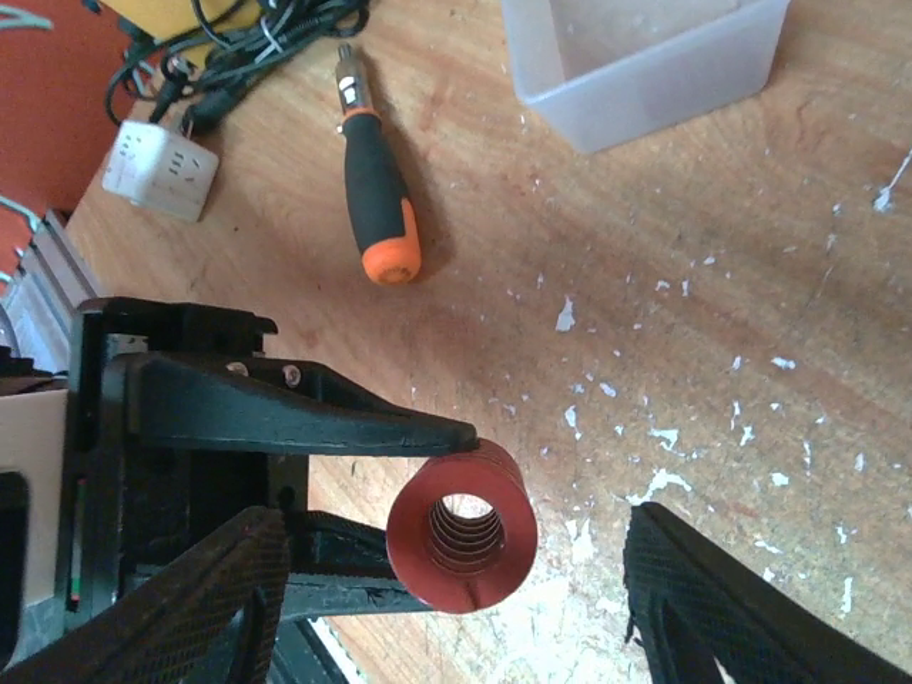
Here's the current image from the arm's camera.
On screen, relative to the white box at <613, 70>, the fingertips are lower.
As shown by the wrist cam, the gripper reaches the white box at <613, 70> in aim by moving up.
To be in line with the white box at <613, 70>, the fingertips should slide 6.2 centimetres to the right.
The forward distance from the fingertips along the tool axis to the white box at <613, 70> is 17.9 centimetres.
